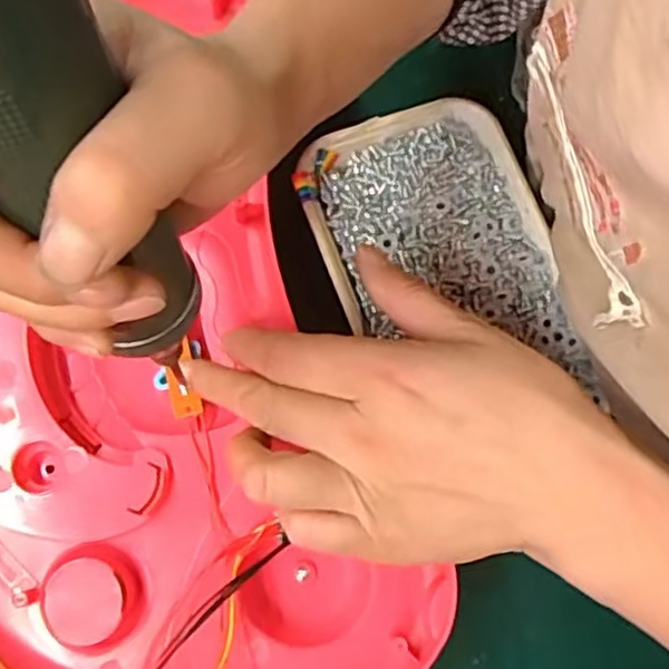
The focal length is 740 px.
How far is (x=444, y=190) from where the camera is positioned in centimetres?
36.9

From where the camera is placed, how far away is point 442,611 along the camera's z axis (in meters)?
0.290

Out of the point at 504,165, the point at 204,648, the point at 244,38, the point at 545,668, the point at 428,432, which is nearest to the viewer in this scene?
the point at 244,38

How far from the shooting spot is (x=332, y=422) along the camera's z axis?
26.7 centimetres

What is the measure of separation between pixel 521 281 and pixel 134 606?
22.9cm

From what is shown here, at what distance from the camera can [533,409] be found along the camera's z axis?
259 mm

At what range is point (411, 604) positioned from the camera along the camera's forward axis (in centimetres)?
30.3

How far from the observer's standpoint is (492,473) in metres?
0.252

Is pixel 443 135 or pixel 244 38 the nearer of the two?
pixel 244 38

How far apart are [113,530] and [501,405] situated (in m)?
0.165

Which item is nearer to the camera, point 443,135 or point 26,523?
point 26,523

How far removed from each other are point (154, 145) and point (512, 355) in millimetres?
166

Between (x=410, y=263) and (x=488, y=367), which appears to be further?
(x=410, y=263)

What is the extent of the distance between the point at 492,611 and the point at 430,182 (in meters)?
0.207

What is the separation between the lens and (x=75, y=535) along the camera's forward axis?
0.298 meters

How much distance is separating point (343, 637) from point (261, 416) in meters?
0.099

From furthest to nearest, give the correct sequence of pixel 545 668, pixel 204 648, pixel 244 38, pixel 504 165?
pixel 504 165 > pixel 545 668 > pixel 204 648 > pixel 244 38

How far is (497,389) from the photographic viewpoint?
26.1cm

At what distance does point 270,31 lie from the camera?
22.2 centimetres

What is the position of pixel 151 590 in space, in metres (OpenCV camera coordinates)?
(-0.076, 0.107, 0.300)

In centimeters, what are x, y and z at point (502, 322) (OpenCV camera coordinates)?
(7.9, -0.5, 35.6)

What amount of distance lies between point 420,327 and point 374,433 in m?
0.049

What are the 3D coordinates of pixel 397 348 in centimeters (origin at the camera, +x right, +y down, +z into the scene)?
(2.2, 0.5, 26.7)
